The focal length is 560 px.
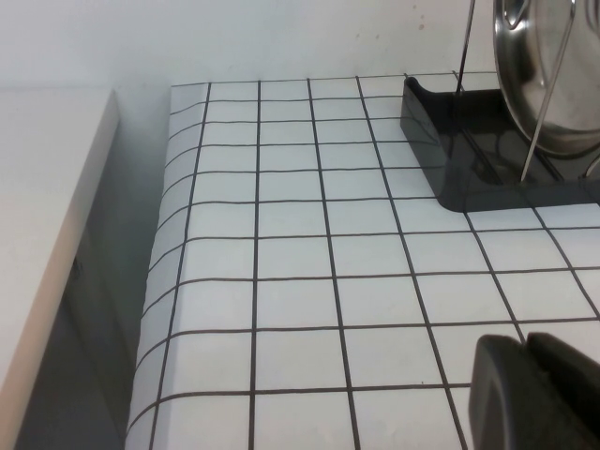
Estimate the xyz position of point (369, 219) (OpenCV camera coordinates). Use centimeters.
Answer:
(5.7, -1.0, 43.5)

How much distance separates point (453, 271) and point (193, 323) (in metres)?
0.178

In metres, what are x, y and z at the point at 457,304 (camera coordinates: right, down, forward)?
(0.105, 0.046, 0.368)

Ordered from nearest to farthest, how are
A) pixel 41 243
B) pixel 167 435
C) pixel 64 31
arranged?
1. pixel 167 435
2. pixel 41 243
3. pixel 64 31

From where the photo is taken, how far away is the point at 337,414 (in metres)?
0.307

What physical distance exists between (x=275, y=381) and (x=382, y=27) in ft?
1.349

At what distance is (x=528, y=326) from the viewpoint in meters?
0.353

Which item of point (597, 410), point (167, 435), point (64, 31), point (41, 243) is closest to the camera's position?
point (597, 410)

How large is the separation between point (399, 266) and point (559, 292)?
10.4cm

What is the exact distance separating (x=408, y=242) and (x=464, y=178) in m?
0.062

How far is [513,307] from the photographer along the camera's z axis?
365 millimetres

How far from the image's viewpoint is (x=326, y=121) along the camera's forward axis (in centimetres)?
55.0

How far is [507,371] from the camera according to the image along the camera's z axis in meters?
0.092

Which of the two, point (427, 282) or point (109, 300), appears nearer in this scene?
point (427, 282)

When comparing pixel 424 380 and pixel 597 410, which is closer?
pixel 597 410

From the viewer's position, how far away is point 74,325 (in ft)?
2.115

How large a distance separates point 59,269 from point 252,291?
14.4cm

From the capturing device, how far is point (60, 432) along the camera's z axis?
0.637 m

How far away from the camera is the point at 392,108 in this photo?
0.569 metres

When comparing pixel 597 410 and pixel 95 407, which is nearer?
pixel 597 410

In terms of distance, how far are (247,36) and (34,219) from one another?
28.8 cm

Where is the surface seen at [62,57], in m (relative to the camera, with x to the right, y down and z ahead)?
(-0.242, -0.181, 0.590)

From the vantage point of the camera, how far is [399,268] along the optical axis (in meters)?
0.393
